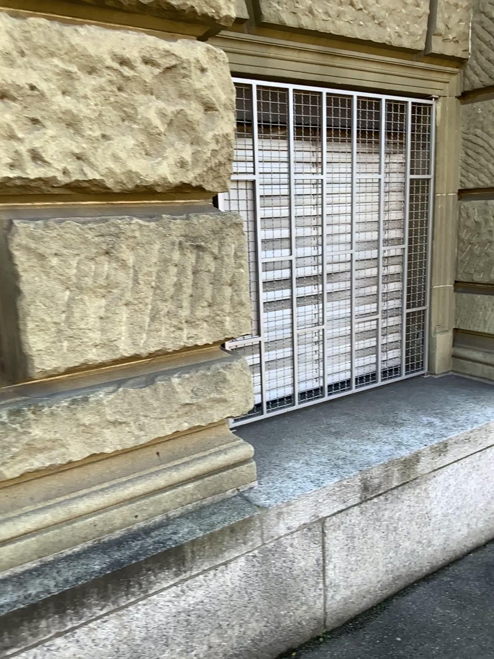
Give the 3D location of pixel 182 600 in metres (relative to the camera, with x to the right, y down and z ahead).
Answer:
(-0.20, 0.88, 1.74)

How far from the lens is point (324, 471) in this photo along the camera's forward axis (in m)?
2.10

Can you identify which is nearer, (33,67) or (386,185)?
(33,67)

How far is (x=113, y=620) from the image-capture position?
1.61 meters

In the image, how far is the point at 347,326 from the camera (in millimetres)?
3035

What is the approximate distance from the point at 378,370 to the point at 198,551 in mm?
1735

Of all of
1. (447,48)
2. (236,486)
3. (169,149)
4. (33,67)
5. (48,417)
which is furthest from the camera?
(447,48)

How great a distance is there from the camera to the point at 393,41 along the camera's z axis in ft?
8.51

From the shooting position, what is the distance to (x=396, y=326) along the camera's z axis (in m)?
3.15

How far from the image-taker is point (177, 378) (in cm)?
175

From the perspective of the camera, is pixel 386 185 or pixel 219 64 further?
pixel 386 185

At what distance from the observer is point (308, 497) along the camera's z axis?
1.97 metres

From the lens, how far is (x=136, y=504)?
69.6 inches

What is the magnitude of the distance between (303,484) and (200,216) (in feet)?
3.39

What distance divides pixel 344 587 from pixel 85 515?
1.12 m

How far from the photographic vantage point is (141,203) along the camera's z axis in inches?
66.5

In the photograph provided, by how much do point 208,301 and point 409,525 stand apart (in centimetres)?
137

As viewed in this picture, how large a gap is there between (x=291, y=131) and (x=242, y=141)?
284mm

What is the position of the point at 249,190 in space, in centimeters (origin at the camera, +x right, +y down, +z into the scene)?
(2, -57, 235)

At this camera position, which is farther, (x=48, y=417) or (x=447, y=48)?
(x=447, y=48)

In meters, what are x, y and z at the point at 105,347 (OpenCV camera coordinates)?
(-0.41, 0.07, 1.60)

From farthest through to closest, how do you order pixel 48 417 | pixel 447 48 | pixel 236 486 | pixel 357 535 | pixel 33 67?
1. pixel 447 48
2. pixel 357 535
3. pixel 236 486
4. pixel 48 417
5. pixel 33 67

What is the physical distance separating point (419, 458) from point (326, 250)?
113cm
